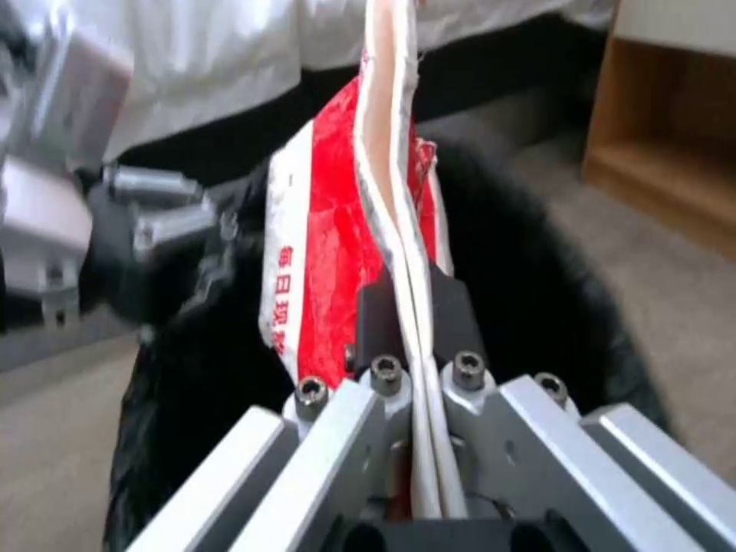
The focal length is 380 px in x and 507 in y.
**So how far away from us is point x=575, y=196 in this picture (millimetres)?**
935 millimetres

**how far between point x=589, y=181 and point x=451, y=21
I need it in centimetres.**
52.2 centimetres

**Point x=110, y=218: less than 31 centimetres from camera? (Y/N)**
Y

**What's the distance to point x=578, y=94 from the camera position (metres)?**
1.278 metres

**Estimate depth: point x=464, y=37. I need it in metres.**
0.762 metres

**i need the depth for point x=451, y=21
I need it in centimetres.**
70.9 centimetres

